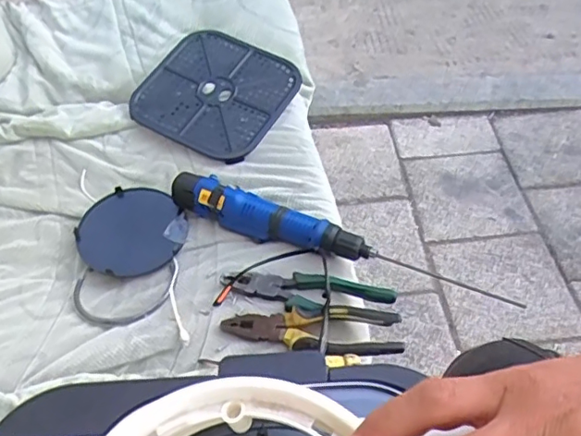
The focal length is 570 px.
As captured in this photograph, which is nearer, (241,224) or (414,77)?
(241,224)

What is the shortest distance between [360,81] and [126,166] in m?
0.714

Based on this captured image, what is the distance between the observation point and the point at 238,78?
0.854m

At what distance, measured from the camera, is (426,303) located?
1.055 metres

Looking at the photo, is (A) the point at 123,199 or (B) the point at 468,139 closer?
(A) the point at 123,199

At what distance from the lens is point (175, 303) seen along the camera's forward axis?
0.662m

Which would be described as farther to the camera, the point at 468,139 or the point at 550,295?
the point at 468,139

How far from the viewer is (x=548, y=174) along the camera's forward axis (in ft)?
4.092

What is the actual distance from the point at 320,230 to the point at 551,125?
0.892m

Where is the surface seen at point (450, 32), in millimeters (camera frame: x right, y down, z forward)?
(406, -472, 1447)

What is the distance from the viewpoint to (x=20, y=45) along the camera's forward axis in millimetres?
929

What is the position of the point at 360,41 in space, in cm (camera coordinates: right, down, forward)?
(17.9, -45.5, 145.9)

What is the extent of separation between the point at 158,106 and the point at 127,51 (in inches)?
5.07

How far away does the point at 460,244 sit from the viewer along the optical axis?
1145 mm

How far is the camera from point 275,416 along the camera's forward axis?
0.888 ft

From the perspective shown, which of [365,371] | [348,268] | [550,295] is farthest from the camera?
[550,295]

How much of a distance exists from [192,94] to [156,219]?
0.207 metres

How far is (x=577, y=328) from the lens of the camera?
1.024 m

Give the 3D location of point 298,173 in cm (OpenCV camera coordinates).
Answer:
(1.1, -6.0, 76.3)

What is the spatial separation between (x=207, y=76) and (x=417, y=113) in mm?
624

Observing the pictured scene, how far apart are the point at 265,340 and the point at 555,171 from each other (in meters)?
0.907

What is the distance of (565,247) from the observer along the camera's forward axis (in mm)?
1140

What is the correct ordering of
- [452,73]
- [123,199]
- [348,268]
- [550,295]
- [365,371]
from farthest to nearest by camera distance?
[452,73] > [550,295] > [123,199] > [348,268] > [365,371]
